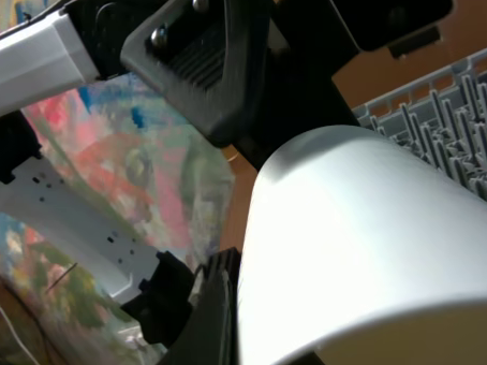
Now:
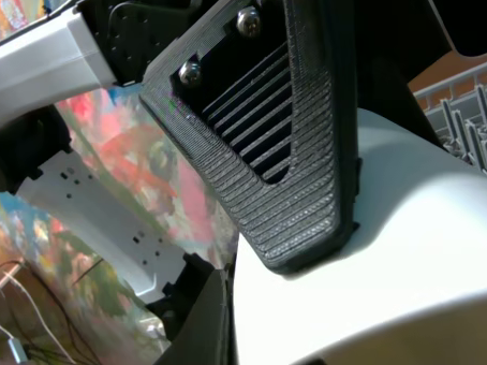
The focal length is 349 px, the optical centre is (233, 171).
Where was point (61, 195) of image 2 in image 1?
[34, 199]
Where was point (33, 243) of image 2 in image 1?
[6, 256]
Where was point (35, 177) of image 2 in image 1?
[8, 182]
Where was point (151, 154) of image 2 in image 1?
[128, 162]
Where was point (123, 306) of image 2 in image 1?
[101, 317]
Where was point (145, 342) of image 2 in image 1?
[124, 354]
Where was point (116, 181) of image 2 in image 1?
[92, 190]
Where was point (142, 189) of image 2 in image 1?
[118, 197]
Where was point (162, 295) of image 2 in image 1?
[138, 292]
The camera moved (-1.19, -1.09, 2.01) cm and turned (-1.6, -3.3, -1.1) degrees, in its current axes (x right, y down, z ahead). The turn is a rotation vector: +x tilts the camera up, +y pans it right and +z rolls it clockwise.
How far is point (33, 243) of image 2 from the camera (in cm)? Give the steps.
Match in image 1: (6, 256)
Lens distortion: small
Without the rotation = (6, 256) rotated by (1.6, 3.3, 1.1) degrees = (33, 239)
Disparity in y = 239 − 243 = -4 px, too small to triangulate
Depth by eye ≈ 133.5 cm
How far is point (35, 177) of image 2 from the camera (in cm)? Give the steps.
Match in image 1: (8, 182)
Lens distortion: small
Without the rotation = (8, 182) rotated by (1.6, 3.3, 1.1) degrees = (35, 168)
Disparity in y = 168 − 177 = -9 px, too small to triangulate
Depth by eye ≈ 35.7 cm
